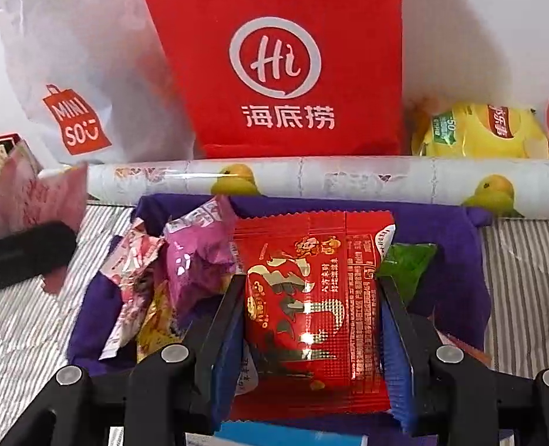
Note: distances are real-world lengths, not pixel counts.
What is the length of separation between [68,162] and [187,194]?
0.208m

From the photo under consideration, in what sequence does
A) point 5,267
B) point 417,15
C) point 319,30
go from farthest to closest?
point 417,15 > point 319,30 > point 5,267

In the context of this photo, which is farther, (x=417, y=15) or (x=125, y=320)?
(x=417, y=15)

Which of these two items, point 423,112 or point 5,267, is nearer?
point 5,267

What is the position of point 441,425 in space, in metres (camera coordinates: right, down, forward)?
(0.035, 0.045, 0.063)

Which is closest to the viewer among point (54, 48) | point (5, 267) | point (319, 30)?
point (5, 267)

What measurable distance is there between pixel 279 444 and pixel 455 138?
33.1 cm

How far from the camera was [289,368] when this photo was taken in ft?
0.319

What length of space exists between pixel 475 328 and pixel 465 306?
2.3cm

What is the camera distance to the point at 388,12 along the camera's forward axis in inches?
9.35

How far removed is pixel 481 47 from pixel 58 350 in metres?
0.587

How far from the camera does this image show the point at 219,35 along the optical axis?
0.944 ft

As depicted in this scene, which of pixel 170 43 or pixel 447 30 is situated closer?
pixel 170 43

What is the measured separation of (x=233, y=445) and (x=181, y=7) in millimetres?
339

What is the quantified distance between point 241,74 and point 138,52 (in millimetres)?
131

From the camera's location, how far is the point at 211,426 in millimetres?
70

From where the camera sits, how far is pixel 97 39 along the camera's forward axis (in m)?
0.300

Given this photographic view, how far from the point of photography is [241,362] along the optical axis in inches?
3.93

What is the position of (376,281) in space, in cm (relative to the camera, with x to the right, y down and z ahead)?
(3.0, 1.8, 10.3)

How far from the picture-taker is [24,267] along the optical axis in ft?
0.344

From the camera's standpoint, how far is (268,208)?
35.4 cm

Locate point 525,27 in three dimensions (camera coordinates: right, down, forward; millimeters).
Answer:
(287, -224, 298)

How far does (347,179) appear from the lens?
1.054 feet
